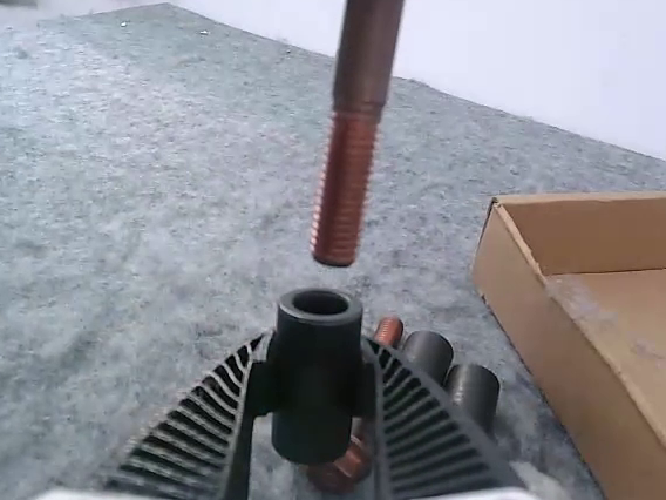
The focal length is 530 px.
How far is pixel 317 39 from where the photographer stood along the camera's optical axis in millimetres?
559

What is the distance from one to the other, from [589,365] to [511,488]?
3.97 inches

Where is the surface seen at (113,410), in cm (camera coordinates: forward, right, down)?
(17.3, -7.0, 5.1)

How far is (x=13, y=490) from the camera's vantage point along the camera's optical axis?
0.148 m

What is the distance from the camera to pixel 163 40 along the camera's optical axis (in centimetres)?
55.2

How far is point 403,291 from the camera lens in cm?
23.7

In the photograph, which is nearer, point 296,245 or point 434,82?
point 296,245

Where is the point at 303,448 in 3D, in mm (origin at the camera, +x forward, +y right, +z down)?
(112, -6, 41)

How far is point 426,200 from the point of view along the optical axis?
0.312 m

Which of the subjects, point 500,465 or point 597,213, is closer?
point 500,465

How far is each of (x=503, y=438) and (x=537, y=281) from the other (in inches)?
2.16

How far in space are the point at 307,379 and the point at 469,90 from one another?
421 mm

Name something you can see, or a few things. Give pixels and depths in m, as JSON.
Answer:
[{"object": "black sleeve", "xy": [317, 360], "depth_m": 0.106}, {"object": "bolt", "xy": [348, 167], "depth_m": 0.088}, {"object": "box", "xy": [641, 318], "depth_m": 0.230}]

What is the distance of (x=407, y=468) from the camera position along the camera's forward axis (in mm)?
82

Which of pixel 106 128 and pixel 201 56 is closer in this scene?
pixel 106 128

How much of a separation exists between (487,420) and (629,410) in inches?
1.67

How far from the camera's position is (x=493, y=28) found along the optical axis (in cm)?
43.6

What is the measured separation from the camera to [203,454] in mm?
84
